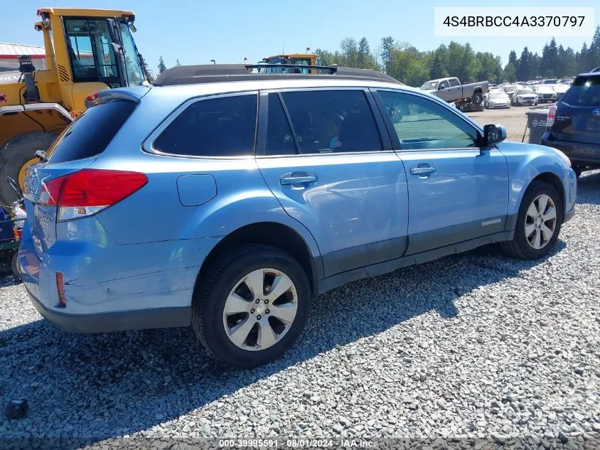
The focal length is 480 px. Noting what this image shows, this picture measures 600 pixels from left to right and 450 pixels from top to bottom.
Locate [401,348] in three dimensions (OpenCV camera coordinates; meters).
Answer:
(0.69, 0.84, 3.30)

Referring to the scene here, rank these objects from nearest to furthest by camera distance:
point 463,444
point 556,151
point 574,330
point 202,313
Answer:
1. point 463,444
2. point 202,313
3. point 574,330
4. point 556,151

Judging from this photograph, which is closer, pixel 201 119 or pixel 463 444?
pixel 463 444

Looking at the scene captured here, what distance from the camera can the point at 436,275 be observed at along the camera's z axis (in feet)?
15.0

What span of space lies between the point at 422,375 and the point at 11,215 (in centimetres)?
464

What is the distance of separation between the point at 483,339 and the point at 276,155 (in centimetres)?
192

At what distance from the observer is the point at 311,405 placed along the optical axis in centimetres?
276

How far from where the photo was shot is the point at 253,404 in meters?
2.80

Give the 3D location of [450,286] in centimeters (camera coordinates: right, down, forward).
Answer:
(133, 55, 429)

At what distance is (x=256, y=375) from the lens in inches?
122

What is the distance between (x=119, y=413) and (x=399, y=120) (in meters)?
2.94

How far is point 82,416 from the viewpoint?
2.71 metres

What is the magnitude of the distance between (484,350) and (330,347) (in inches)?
40.6

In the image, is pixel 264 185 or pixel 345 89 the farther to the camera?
pixel 345 89

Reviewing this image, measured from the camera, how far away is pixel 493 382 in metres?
2.89

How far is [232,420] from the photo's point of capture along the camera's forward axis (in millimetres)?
2664

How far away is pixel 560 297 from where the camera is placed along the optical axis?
3.99 metres

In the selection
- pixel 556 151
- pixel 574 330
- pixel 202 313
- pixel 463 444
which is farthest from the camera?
pixel 556 151

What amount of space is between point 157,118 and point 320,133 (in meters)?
1.16

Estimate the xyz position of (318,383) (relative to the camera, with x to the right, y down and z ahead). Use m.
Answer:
(0.11, 0.97, 2.96)

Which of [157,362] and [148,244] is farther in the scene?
[157,362]

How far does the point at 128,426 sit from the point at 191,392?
415 millimetres

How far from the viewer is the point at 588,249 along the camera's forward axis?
200 inches
